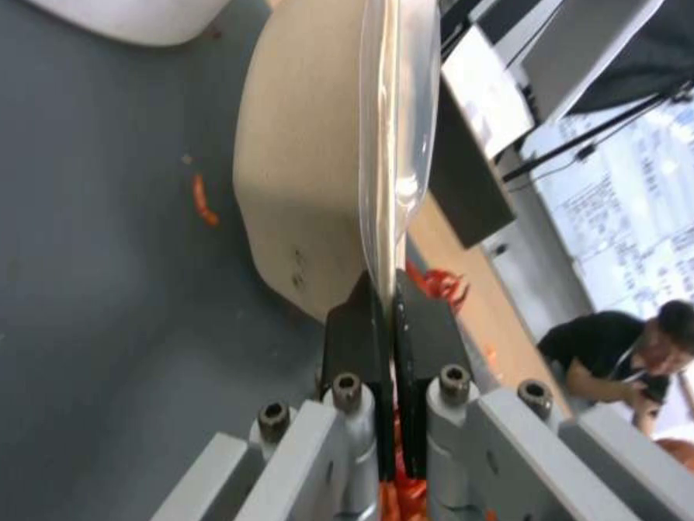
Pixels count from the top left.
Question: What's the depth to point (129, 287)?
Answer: 13.6 cm

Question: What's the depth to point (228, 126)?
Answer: 21.7 cm

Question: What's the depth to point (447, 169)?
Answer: 48.4 cm

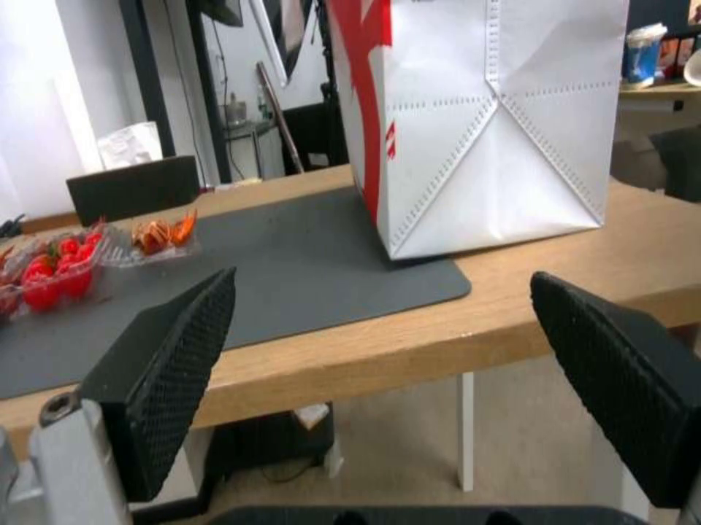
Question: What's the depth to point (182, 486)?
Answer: 111.0 cm

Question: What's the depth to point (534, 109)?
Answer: 29.2 cm

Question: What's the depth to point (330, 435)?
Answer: 120.1 cm

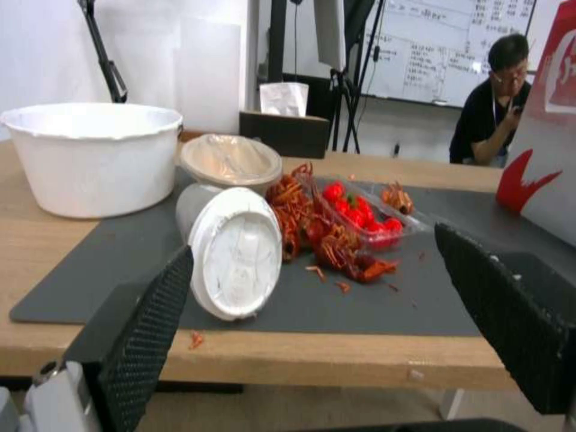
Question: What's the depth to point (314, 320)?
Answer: 27.3 cm

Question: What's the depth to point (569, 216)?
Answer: 47.7 cm

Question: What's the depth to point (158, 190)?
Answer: 44.1 cm

